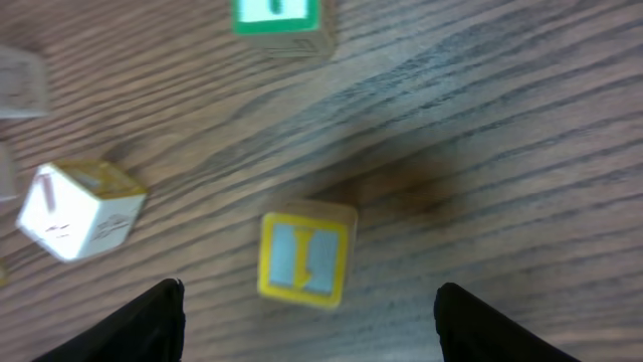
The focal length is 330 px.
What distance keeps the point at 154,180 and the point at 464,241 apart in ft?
0.458

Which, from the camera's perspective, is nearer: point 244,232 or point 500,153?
point 500,153

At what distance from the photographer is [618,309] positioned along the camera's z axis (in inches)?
4.64

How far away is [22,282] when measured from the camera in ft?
0.584

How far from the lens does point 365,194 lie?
133mm

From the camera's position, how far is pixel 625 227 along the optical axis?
115mm

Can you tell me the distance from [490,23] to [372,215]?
8.4cm

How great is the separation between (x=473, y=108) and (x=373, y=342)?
0.104 meters

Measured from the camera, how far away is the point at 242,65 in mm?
139

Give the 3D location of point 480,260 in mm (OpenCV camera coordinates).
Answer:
(63, 32, 126)

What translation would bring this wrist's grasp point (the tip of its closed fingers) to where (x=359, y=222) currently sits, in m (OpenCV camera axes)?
(0.017, -0.017, 0.040)

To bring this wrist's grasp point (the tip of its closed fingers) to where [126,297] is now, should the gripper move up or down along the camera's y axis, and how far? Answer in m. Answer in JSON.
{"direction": "down", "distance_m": 0.025}

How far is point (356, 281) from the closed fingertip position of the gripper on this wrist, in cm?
4.7

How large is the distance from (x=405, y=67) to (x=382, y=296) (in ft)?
0.304

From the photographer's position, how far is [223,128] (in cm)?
14.4

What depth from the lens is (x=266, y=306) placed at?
148mm

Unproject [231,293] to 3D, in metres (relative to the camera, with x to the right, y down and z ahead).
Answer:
(-0.040, 0.053, 0.151)

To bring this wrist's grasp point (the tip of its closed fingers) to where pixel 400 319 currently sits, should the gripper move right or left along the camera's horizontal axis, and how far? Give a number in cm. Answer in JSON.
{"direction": "right", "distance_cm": 3.4}

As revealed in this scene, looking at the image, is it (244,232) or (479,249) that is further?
(244,232)

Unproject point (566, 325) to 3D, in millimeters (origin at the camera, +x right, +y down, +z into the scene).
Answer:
(94, 55, 122)

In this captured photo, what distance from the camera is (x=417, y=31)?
0.404ft

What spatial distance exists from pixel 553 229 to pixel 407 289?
0.059 metres

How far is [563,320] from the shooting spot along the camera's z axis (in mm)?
122

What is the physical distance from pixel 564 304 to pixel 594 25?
0.100 m

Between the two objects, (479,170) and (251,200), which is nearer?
(479,170)
